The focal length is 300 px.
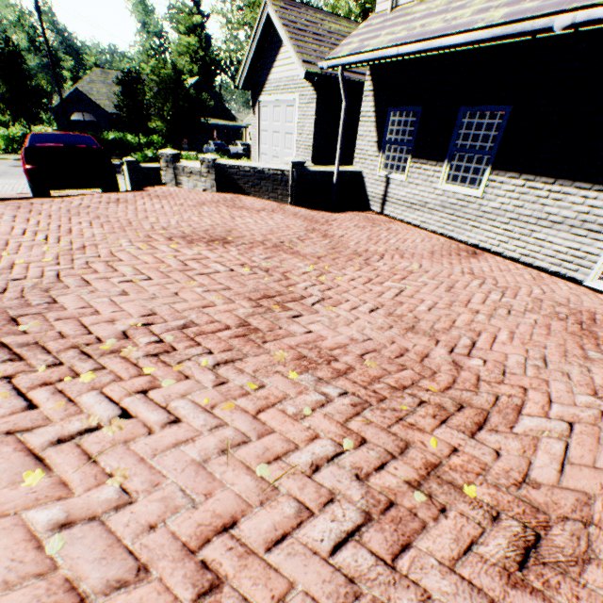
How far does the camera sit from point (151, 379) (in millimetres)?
2371

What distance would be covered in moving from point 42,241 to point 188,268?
91.3 inches

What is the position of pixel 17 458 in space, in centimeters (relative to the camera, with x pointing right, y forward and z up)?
(-164, 174, -91)

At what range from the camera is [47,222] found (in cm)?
518

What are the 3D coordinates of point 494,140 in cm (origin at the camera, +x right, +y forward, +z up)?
(395, 618, 329)

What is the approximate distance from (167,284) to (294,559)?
121 inches

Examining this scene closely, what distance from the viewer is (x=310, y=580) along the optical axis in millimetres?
1429

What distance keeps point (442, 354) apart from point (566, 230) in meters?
4.14

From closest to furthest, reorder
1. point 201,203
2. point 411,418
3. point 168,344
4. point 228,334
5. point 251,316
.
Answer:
point 411,418, point 168,344, point 228,334, point 251,316, point 201,203

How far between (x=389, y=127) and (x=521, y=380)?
7.25 m

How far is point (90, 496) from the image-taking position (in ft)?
5.32

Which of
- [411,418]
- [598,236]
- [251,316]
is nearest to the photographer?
[411,418]

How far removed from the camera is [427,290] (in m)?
4.46

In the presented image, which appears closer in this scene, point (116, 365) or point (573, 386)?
point (116, 365)

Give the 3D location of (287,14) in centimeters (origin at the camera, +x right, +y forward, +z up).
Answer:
(-46, 1009, 960)

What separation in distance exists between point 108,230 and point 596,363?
272 inches

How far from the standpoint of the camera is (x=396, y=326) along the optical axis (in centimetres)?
351

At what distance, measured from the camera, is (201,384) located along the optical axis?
2.38 metres

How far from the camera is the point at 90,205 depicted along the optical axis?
6.32m

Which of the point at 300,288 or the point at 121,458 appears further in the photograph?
the point at 300,288

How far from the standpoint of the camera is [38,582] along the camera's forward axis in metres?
1.31

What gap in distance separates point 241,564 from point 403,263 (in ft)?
15.9

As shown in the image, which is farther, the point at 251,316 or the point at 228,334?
the point at 251,316
